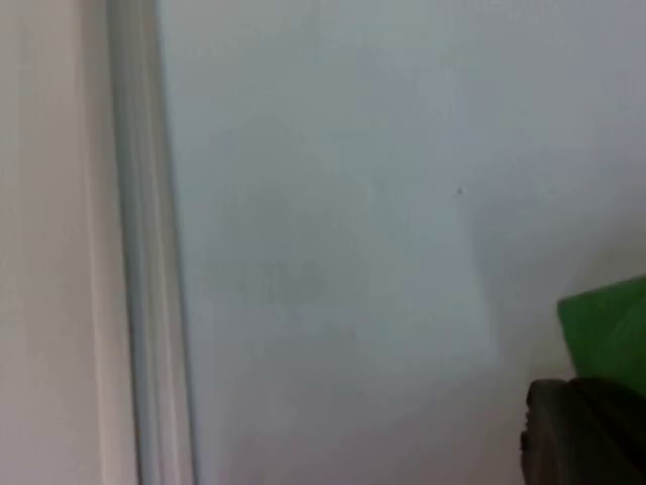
Does the camera see the spot at pixel (x=190, y=391) from a shorter distance than the spot at pixel (x=600, y=124)? Write 1 for yes and 0 for no. -> 1
Report the depth value at the spot at pixel (x=493, y=316). -> 0.136 m.
What's the 3D distance the spot at pixel (x=600, y=124) to the spot at pixel (x=190, y=391)? -> 0.113 m.
Give me the depth of the spot at pixel (x=198, y=111). -> 0.141 m.
Distance, the spot at pixel (x=198, y=111) to the spot at pixel (x=493, y=316)? -> 0.080 m.
please estimate depth for the spot at pixel (x=374, y=120) -> 0.145 m.
